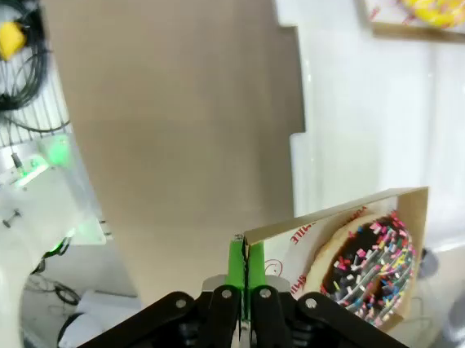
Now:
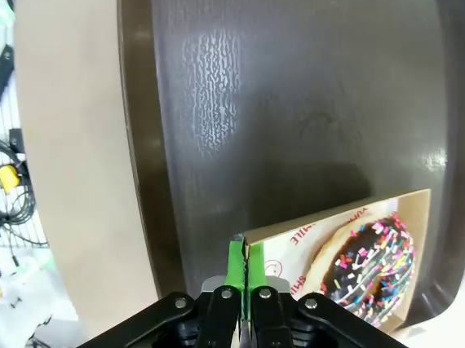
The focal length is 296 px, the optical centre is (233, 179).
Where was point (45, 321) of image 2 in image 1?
[58, 249]
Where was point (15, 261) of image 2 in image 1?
[15, 161]
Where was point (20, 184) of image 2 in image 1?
[28, 44]
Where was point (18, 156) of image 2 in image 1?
[27, 5]
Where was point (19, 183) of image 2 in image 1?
[25, 42]
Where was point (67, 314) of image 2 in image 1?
[91, 238]
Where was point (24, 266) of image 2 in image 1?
[29, 168]
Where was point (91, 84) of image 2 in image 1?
out of view
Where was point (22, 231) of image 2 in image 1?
[28, 116]
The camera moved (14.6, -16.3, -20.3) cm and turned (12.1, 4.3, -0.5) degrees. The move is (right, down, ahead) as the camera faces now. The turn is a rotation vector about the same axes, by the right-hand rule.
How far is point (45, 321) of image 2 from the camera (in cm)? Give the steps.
In image 1: (58, 249)
Lens distortion: too large to triangulate
Depth by eye ≈ 60.1 cm
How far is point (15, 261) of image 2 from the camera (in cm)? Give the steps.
In image 1: (15, 161)
Lens distortion: too large to triangulate
Depth by eye ≈ 60.5 cm
